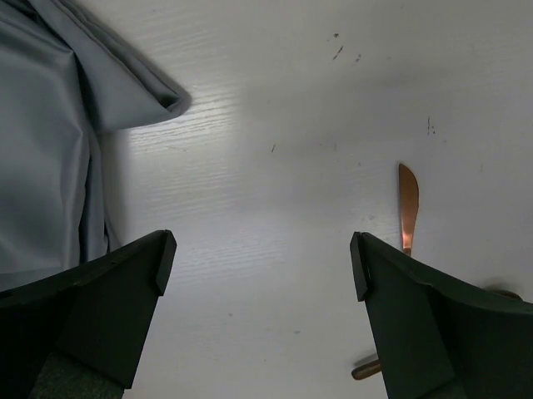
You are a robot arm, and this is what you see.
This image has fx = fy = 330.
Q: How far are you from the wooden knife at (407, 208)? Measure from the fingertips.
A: 16.0 centimeters
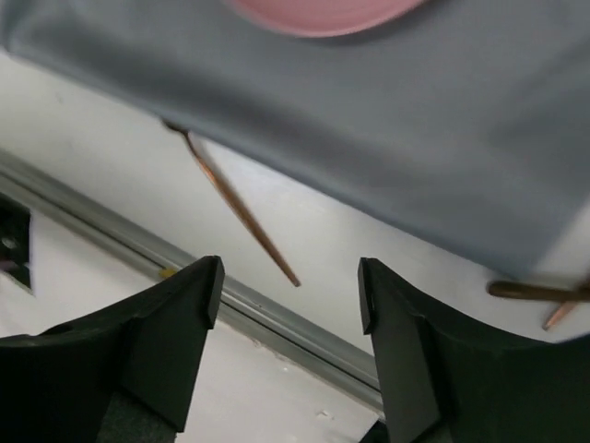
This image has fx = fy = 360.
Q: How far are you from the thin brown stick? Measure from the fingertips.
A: 15.9 centimeters
